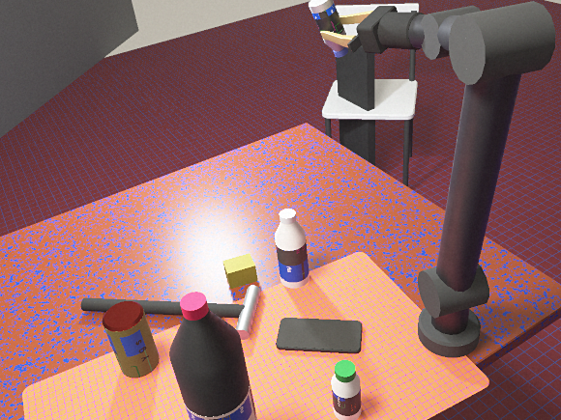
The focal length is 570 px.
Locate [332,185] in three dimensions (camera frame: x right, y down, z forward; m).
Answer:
(0.125, -0.059, 1.369)

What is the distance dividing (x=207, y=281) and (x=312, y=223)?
273 millimetres

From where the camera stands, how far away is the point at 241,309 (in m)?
1.03

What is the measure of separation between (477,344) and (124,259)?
0.73m

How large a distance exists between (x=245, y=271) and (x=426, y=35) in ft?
1.79

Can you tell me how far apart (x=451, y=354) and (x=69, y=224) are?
913mm

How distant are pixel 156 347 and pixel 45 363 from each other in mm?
206

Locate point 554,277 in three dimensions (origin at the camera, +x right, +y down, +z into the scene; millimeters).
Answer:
(1124, 278, 2310)

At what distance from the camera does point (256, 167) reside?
1474 mm

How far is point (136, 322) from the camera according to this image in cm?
89.7

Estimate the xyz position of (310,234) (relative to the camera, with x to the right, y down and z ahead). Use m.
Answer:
(0.064, 0.052, 1.226)

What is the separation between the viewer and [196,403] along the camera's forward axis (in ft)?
2.27

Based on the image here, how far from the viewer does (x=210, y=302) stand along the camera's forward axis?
108.6 cm

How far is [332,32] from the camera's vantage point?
114.0 centimetres

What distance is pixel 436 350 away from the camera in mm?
923

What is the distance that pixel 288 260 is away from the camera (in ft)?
3.45

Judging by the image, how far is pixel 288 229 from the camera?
1.02 m
